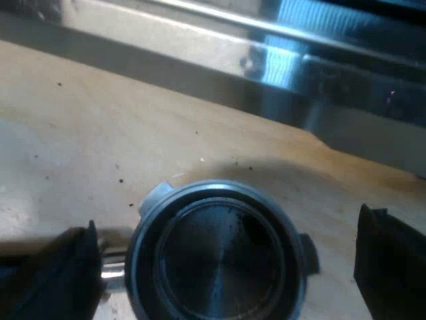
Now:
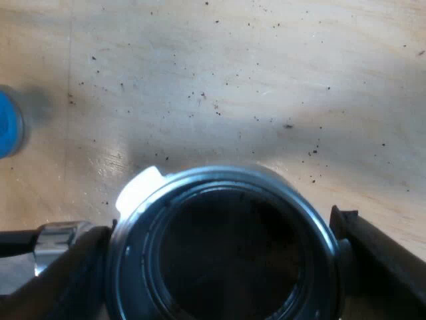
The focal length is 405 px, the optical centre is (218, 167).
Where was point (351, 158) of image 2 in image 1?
out of view
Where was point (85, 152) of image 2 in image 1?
out of view
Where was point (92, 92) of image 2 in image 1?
out of view
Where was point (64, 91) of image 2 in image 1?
out of view
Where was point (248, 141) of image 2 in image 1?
out of view
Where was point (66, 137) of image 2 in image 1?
out of view
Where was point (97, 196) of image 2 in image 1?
out of view
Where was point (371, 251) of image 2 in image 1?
on the gripper
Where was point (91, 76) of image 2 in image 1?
out of view
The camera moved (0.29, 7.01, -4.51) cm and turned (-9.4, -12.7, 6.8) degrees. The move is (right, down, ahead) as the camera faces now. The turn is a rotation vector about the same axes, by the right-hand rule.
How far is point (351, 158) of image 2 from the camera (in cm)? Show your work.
Match in image 1: out of view, so can't triangulate
Estimated depth ≈ 21.3 cm
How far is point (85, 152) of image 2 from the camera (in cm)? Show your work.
Match in image 1: out of view, so can't triangulate
Estimated depth ≈ 27.2 cm
